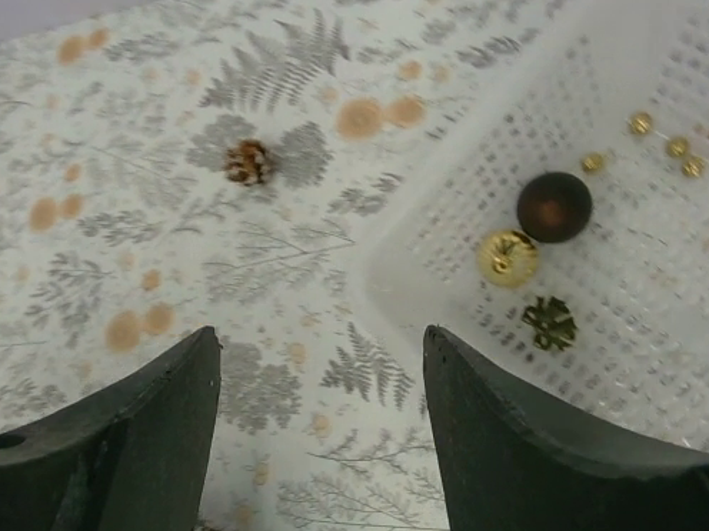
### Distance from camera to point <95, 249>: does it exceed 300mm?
yes

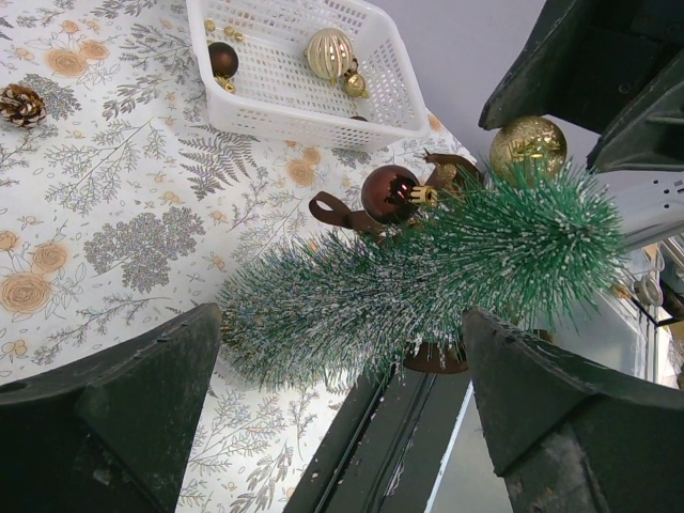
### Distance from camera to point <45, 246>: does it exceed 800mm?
no

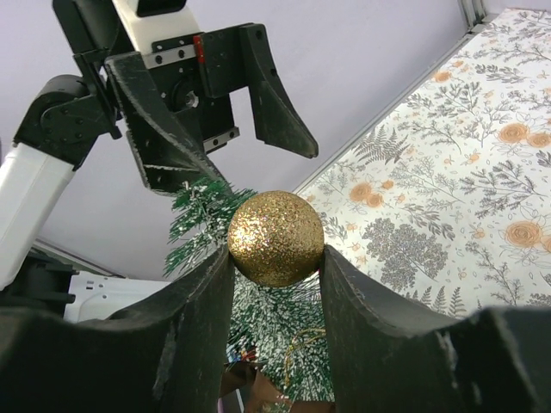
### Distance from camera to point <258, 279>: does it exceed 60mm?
yes

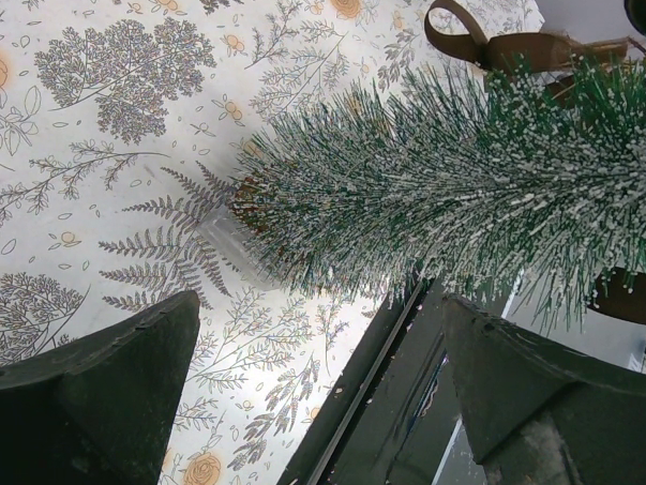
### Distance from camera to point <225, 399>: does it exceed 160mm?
yes

